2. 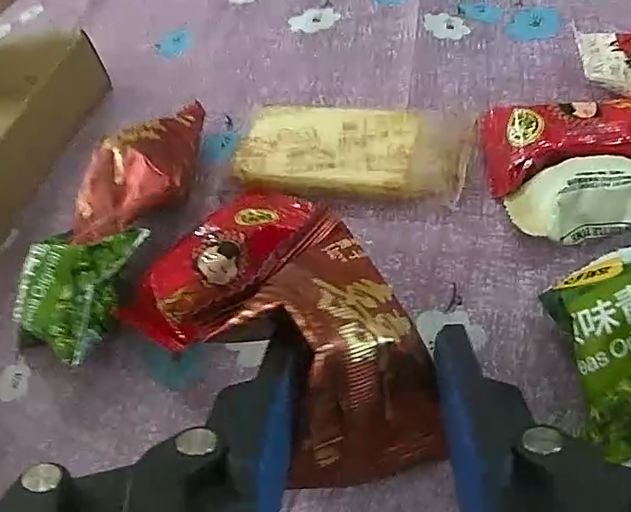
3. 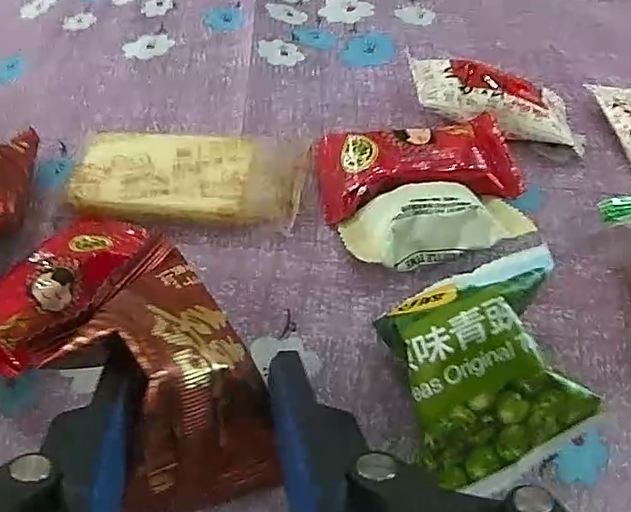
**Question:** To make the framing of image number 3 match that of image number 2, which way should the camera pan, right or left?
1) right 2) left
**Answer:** 2)

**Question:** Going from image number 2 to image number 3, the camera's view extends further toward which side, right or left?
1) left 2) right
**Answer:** 2)

